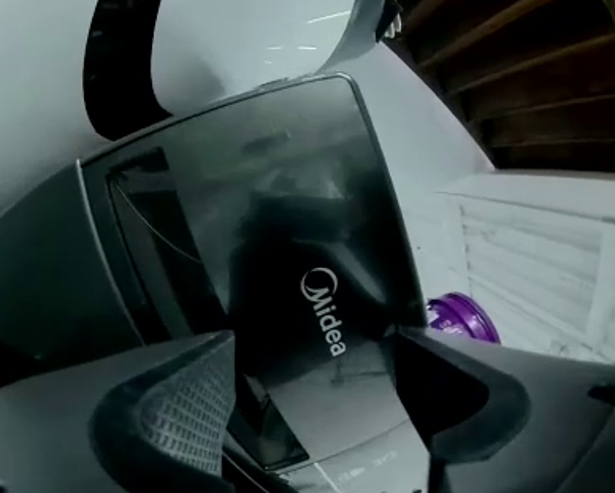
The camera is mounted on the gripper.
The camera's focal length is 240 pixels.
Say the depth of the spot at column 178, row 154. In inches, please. 3.4 inches
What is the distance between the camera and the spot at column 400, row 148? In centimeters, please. 149.2 centimeters
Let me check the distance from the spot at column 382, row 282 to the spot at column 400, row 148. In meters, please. 1.658 meters
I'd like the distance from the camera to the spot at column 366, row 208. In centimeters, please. 10.2 centimeters
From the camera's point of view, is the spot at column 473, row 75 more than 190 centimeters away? no
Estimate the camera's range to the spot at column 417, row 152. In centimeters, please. 152.2 centimeters
